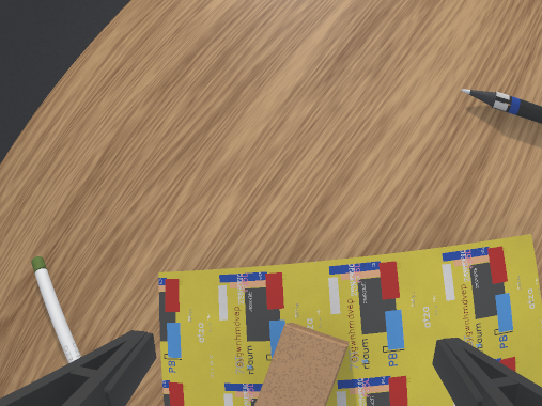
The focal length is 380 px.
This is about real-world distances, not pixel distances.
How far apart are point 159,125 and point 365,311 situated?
0.181 metres

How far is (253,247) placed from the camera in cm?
21.6

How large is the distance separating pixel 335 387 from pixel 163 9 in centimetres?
31.4

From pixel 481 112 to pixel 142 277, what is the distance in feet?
0.773

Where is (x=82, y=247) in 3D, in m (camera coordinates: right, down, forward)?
(-0.131, 0.031, 0.242)

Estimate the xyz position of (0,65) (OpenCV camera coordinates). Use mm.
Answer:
(-1665, -825, 1814)

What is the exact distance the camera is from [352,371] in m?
0.172

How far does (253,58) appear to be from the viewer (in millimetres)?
254

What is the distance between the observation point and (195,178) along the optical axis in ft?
0.776

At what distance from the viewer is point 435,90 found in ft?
0.716

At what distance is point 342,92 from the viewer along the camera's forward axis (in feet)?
0.759

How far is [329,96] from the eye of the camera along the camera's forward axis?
23.2 cm

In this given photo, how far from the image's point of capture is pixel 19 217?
0.265 metres

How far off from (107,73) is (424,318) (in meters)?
0.292

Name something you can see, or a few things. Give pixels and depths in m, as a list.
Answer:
- pen (55, 310): 0.224 m
- box (295, 390): 0.155 m
- book (378, 328): 0.175 m
